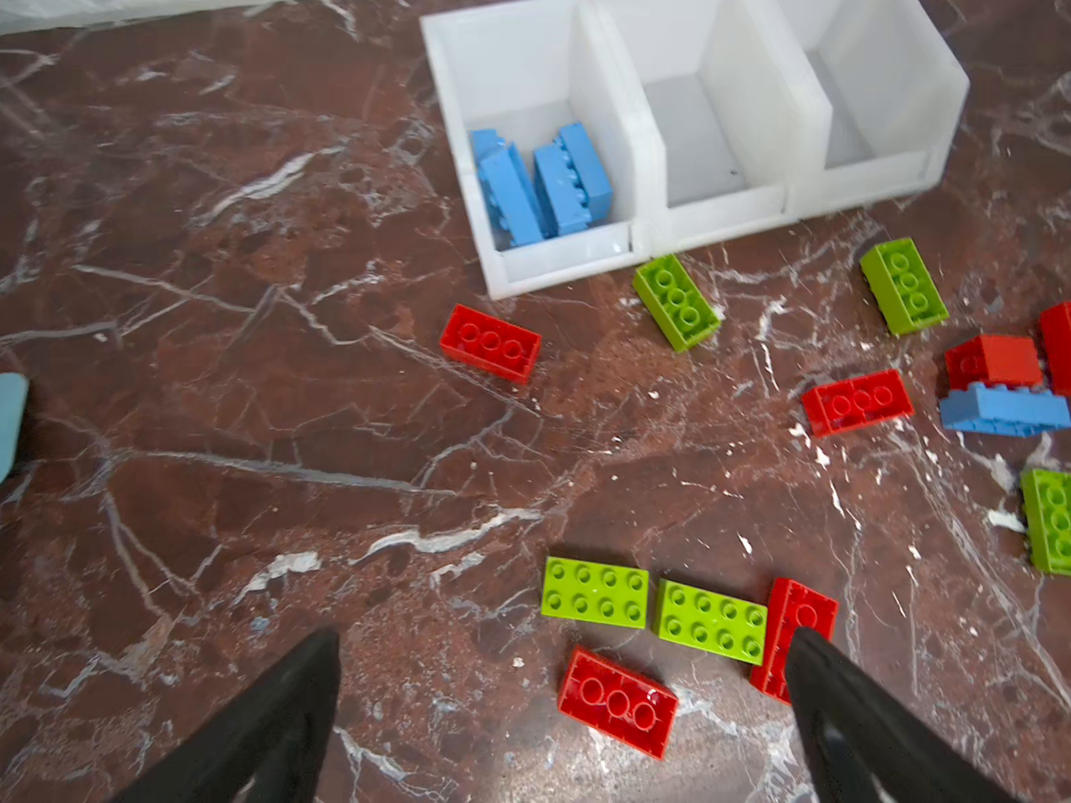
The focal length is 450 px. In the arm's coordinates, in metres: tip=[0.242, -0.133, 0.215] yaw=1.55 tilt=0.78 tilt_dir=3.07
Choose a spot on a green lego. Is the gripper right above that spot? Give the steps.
Green lego: pixel (910, 302)
Going straight down, the gripper lands at: (541, 591)
Gap right in the picture ~ 0.272 m
Gap up in the picture ~ 0.187 m
Picture right, in the arm's axes = (cos(yaw), sin(yaw)) = (cos(1.55), sin(1.55)) = (0.021, 1.000)
Picture up, in the arm's axes = (-sin(yaw), cos(yaw)) = (-1.000, 0.021)
Move = gap right * picture right + gap up * picture up = 0.272 * (0.021, 1.000) + 0.187 * (-1.000, 0.021) = (-0.181, 0.276) m
Target = tip + move = (0.242, -0.133) + (-0.181, 0.276) = (0.061, 0.143) m
Distance to move = sqrt((-0.181)**2 + 0.276**2) = 0.330 m
Lined up (within 0.02 m)? 0.330 >= 0.02, so no
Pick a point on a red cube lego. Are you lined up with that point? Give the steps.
Red cube lego: pixel (798, 606)
Going straight down, the gripper lands at: (541, 591)
Gap right in the picture ~ 0.157 m
Gap up in the picture ~ -0.009 m
Picture right, in the arm's axes = (cos(yaw), sin(yaw)) = (cos(1.55), sin(1.55)) = (0.021, 1.000)
Picture up, in the arm's axes = (-sin(yaw), cos(yaw)) = (-1.000, 0.021)
Move = gap right * picture right + gap up * picture up = 0.157 * (0.021, 1.000) + (-0.009) * (-1.000, 0.021) = (0.012, 0.157) m
Target = tip + move = (0.242, -0.133) + (0.012, 0.157) = (0.254, 0.024) m
Distance to move = sqrt(0.012**2 + 0.157**2) = 0.157 m
Lined up (within 0.02 m)? 0.157 >= 0.02, so no
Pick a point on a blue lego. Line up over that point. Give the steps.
Blue lego: pixel (995, 411)
Going straight down, the gripper lands at: (541, 591)
Gap right in the picture ~ 0.306 m
Gap up in the picture ~ 0.106 m
Picture right, in the arm's axes = (cos(yaw), sin(yaw)) = (cos(1.55), sin(1.55)) = (0.021, 1.000)
Picture up, in the arm's axes = (-sin(yaw), cos(yaw)) = (-1.000, 0.021)
Move = gap right * picture right + gap up * picture up = 0.306 * (0.021, 1.000) + 0.106 * (-1.000, 0.021) = (-0.100, 0.308) m
Target = tip + move = (0.242, -0.133) + (-0.100, 0.308) = (0.142, 0.175) m
Distance to move = sqrt((-0.100)**2 + 0.308**2) = 0.324 m
Lined up before moving (within 0.02 m)? 0.324 >= 0.02, so no
